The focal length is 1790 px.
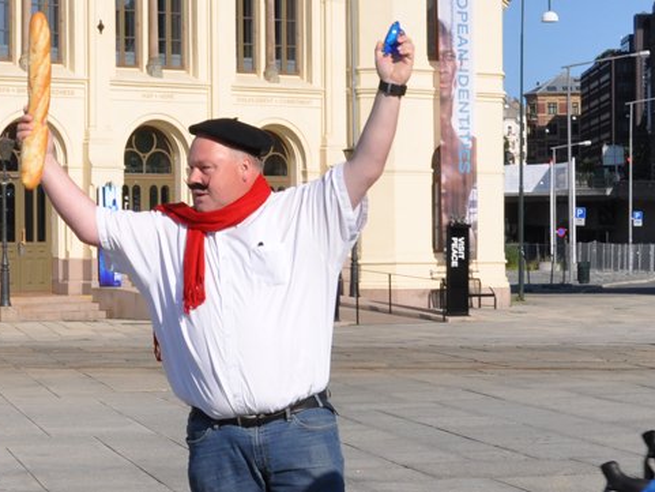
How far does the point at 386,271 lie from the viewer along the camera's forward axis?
136ft

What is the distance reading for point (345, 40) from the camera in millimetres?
42725

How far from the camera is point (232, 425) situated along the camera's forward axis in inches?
214

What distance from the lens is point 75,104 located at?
3954 cm

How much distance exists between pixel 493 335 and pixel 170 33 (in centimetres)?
1429

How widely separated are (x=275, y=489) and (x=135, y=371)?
52.2 feet

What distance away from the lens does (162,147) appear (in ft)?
136

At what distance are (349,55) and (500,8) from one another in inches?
148

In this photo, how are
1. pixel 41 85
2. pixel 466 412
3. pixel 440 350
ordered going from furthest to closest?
pixel 440 350
pixel 466 412
pixel 41 85

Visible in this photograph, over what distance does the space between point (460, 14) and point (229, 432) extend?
3536 cm

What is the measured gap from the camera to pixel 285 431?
17.7ft

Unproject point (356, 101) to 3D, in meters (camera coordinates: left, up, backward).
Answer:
(-0.66, 3.32, -41.17)

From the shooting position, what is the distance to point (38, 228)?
133 feet

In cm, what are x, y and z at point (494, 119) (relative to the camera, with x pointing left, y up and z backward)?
(-401, 304, -4295)

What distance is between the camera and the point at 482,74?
4276 centimetres

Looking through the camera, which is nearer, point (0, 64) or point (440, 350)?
point (440, 350)

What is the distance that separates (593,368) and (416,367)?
2.11 m

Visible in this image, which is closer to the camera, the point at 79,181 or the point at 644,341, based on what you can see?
the point at 644,341

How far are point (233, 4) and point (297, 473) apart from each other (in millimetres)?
36603

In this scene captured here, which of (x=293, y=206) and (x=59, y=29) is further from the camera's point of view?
(x=59, y=29)

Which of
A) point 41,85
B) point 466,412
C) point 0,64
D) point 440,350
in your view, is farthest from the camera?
point 0,64

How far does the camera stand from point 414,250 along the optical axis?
1643 inches

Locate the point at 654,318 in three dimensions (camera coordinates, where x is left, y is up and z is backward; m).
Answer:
(-6.80, -1.50, -37.32)
